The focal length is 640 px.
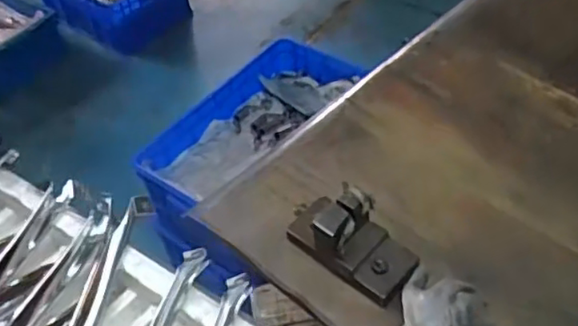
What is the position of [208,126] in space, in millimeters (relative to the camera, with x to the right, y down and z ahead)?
(-188, -86, 1498)

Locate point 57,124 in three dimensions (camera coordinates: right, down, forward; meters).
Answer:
(-0.745, -0.123, 2.067)

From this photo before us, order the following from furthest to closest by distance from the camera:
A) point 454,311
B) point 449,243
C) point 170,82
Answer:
point 170,82
point 449,243
point 454,311

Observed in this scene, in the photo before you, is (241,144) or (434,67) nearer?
(434,67)

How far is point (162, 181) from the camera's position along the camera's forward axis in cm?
138.9

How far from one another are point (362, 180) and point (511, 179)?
18.2 cm

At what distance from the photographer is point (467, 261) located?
2.251 ft

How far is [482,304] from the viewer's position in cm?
63.2

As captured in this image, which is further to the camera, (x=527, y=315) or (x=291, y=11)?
(x=291, y=11)

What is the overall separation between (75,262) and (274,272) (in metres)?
0.206

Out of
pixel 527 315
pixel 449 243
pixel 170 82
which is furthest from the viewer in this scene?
pixel 170 82

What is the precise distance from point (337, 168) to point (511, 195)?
20.6cm

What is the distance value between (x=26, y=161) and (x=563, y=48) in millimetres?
1724

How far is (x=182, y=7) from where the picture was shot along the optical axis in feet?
7.987

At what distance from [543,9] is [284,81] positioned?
0.790 metres

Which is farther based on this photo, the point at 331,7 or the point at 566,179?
the point at 331,7

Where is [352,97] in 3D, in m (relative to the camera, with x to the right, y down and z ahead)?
(0.087, -0.090, 0.879)

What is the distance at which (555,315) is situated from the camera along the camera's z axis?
2.018ft

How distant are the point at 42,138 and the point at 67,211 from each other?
148.8 cm

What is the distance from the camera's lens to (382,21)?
2328mm

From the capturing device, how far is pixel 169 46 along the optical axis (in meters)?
2.478

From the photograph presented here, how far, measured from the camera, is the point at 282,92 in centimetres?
159.0

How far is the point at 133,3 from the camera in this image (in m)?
2.337
